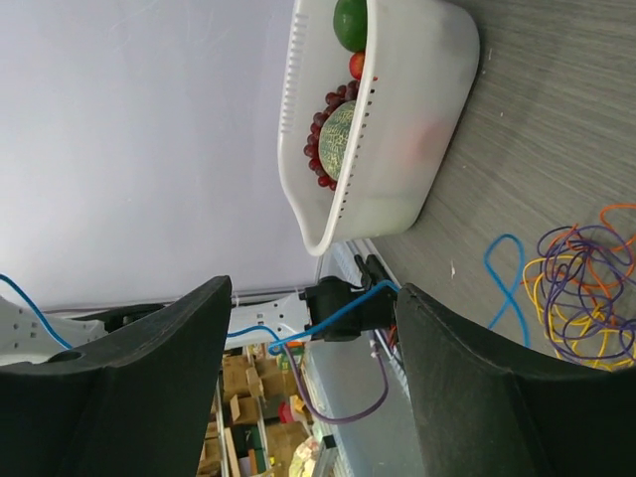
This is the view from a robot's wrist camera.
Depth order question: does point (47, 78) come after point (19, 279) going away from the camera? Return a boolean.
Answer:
False
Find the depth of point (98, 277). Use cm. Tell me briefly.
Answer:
It's 79.1 centimeters away.
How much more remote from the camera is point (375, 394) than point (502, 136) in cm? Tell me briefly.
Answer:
Point (375, 394) is 29.8 centimeters farther back.
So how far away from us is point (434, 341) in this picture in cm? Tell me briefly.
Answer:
9.7 centimeters from the camera.
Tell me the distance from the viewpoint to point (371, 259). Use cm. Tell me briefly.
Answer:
I'd say 66.5 centimeters.
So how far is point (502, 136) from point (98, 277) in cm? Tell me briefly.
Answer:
77.4 centimeters
